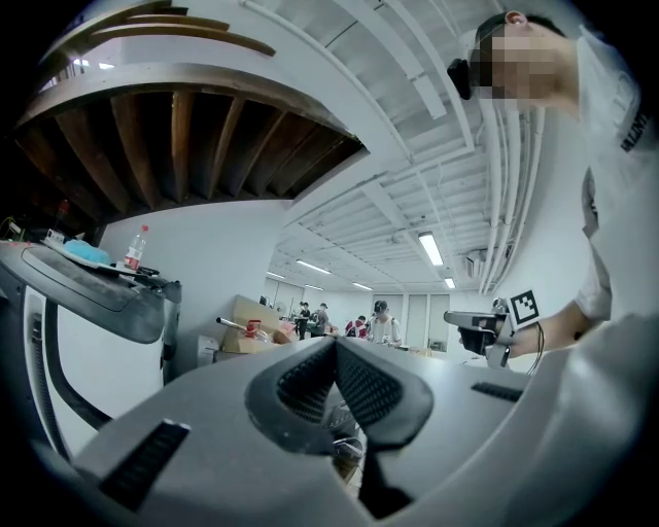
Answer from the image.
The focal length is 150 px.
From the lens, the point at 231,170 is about one hundred seven centimetres away.
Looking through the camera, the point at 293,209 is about two hundred two centimetres away.
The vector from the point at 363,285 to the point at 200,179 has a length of four hundred ninety-four centimetres.
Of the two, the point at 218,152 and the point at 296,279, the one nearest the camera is the point at 218,152.
